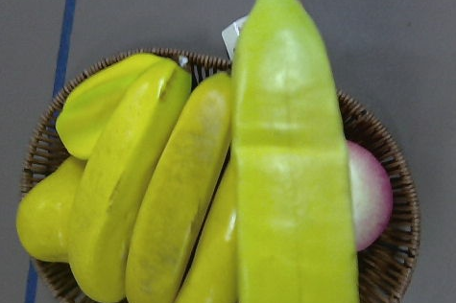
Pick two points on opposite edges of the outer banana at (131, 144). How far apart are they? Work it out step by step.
Physical size ≈ 16.6 cm
Edge pixels: (84, 293), (159, 60)
Size in pixels = √((159 - 84)² + (293 - 60)²) = 245 px
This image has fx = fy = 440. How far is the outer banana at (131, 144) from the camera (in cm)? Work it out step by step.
Distance = focal length · physical size / size in pixels = 440 · 16.6 / 245 = 29.8 cm
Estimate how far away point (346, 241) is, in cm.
12.7
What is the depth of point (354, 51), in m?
0.366
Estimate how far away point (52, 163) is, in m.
0.366
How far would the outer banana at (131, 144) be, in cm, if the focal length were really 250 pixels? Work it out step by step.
Distance = focal length · physical size / size in pixels = 250 · 16.6 / 245 = 16.9 cm
